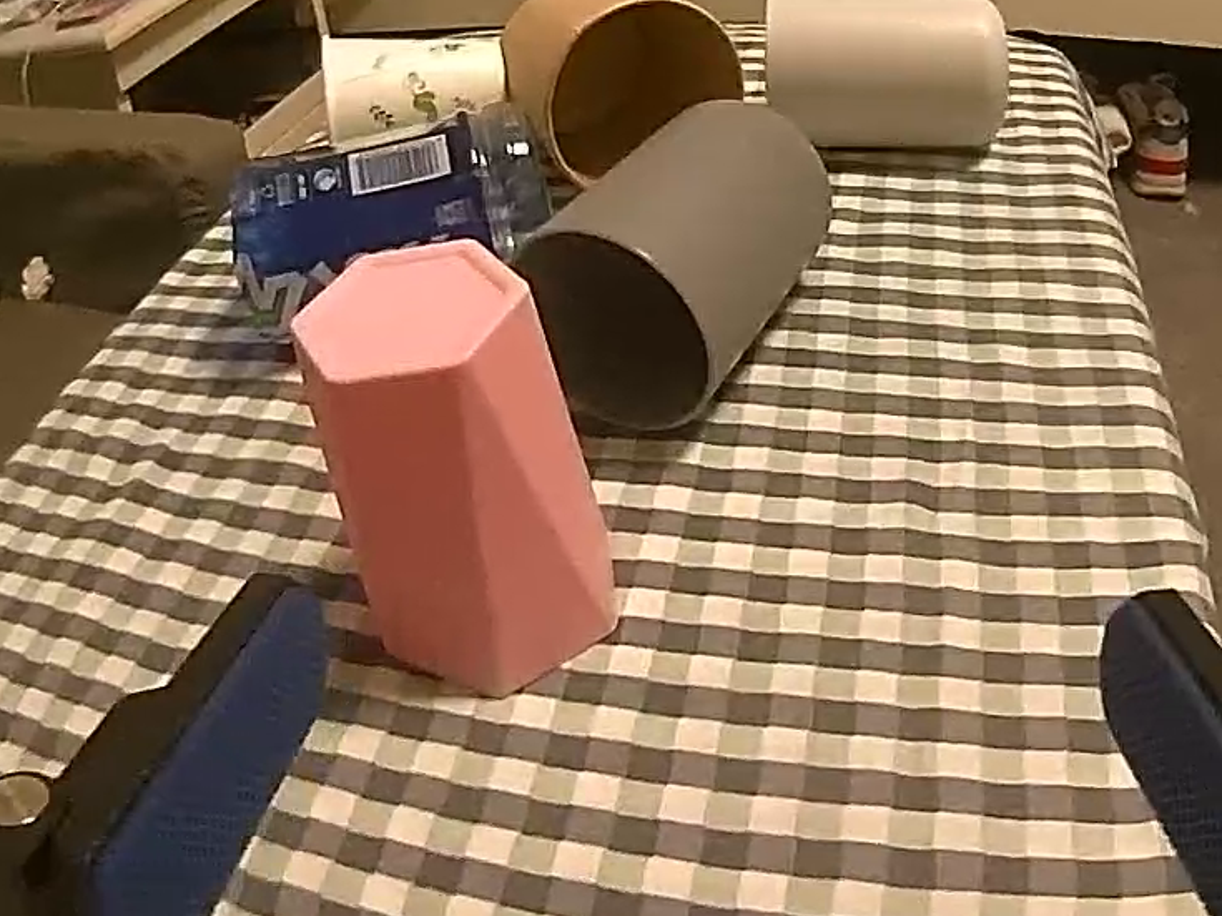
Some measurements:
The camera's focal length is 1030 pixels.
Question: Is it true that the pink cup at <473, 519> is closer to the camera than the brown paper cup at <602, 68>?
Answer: Yes

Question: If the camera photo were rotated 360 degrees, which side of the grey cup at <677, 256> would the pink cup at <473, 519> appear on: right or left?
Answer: Left

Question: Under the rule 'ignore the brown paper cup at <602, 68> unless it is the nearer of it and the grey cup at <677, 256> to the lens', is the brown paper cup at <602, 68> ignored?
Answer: Yes

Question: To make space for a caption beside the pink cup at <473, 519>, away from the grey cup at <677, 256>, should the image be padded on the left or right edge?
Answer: Left

